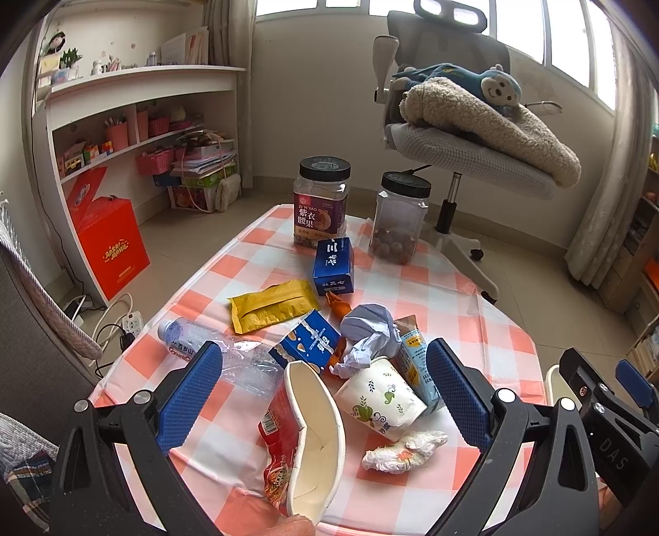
The camera's distance to the dark blue box at column 334, row 266 comes out to 395 mm.
In camera coordinates, the checked tablecloth at column 433, row 289 has a depth of 430 mm.
In this photo, of the yellow wrapper at column 274, row 305 and the crumpled tissue at column 404, row 452, the one closer to the camera is the crumpled tissue.
The segment joining the light blue drink carton at column 418, row 359 and the dark blue box at column 334, row 266 has a length of 195 mm.
The depth of the blue snack wrapper at column 307, row 344 is 275 mm.
Between the checked tablecloth at column 433, row 289 and the grey paper ball at column 369, row 330, the distance is 214 mm.
